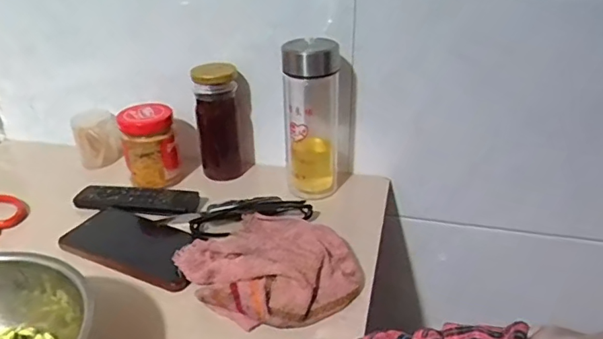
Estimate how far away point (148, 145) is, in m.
0.626
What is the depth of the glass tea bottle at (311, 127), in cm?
62.6
